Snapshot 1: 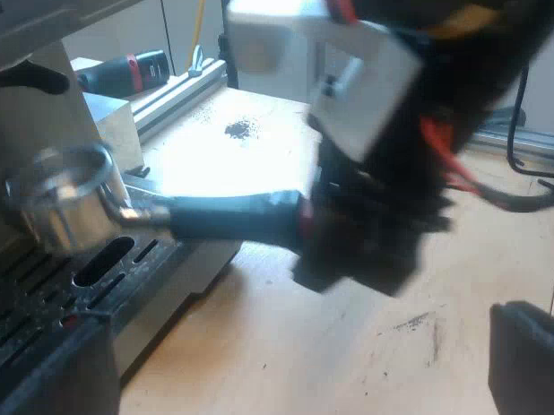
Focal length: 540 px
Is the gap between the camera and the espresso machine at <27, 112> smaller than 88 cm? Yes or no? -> Yes.
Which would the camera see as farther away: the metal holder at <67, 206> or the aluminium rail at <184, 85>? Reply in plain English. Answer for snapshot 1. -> The aluminium rail is the farther one.
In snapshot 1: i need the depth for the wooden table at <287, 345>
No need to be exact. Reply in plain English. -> About 40 cm from the camera.
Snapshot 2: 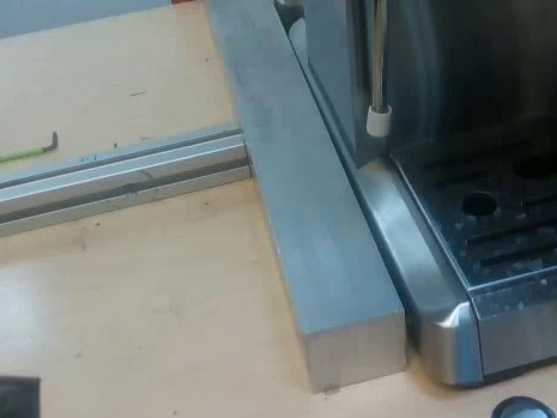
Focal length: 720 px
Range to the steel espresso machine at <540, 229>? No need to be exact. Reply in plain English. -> Approximately 36 cm.
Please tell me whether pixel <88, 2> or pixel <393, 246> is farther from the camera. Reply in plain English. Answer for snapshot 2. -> Pixel <88, 2> is the farther one.
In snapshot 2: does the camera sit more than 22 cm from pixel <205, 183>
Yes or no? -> Yes.
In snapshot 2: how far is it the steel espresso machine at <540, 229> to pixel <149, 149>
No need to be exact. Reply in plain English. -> About 27 cm, straight-line.
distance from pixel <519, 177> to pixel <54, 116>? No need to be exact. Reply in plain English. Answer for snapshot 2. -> My estimate is 37 cm.
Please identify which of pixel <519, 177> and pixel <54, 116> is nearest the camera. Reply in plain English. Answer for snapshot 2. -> Should be pixel <519, 177>.
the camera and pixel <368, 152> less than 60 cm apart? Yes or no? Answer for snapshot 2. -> Yes.
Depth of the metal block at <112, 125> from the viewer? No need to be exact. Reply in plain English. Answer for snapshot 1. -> Around 54 cm.
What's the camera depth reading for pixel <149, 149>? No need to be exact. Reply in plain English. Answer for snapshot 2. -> 50 cm.
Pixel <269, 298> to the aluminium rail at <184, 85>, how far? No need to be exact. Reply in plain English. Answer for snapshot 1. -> ~38 cm
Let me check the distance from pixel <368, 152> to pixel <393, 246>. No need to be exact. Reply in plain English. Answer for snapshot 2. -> 7 cm
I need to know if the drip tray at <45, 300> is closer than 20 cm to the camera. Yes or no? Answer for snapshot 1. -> No.
